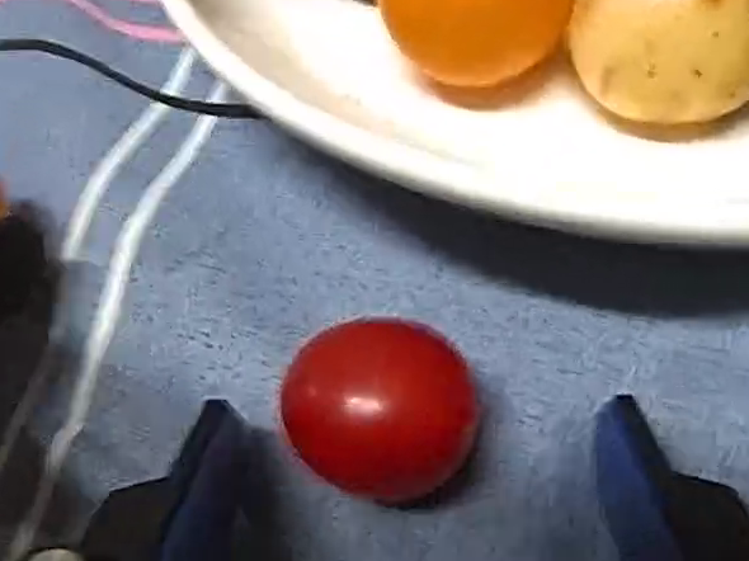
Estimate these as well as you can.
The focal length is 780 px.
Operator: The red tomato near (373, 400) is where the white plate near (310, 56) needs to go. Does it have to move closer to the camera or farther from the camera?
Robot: Closer
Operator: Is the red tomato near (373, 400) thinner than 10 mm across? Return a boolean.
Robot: False
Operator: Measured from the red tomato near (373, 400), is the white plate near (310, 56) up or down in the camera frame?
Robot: Up
